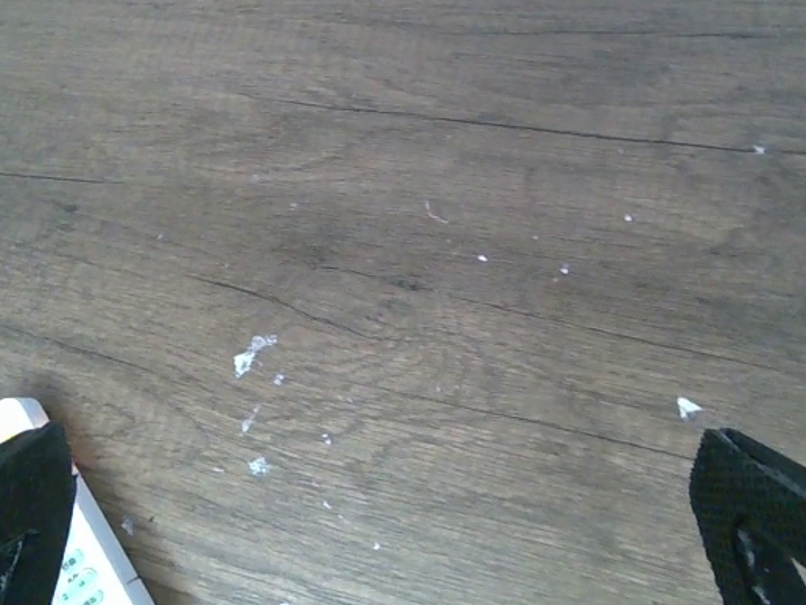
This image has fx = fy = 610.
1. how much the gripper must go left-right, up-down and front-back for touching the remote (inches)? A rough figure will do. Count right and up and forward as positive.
(-5, -6, +3)
